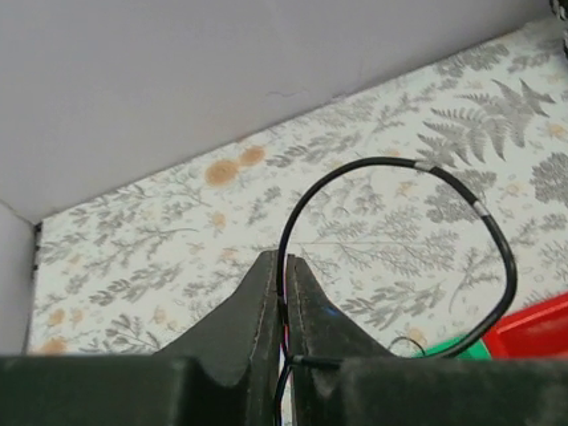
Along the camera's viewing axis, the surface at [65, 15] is 46.2 cm out.
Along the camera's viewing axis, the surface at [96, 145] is 58.1 cm out.
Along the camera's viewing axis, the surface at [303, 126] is 59.7 cm out.
